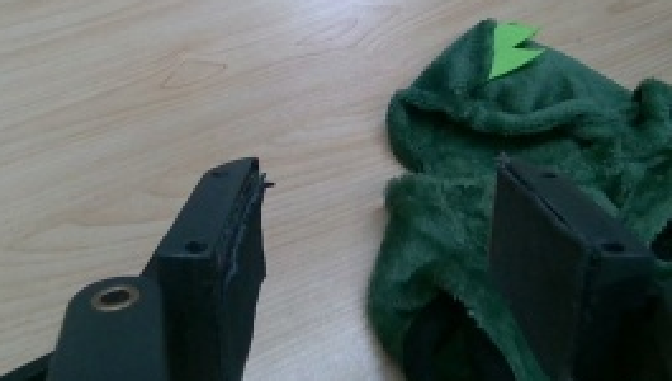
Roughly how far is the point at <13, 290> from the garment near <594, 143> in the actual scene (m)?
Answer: 0.232
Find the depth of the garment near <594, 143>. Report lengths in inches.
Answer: 9.1
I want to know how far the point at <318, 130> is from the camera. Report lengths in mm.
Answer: 241
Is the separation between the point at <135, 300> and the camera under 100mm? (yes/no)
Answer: yes
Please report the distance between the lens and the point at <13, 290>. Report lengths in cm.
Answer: 19.1
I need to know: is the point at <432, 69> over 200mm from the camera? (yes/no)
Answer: yes
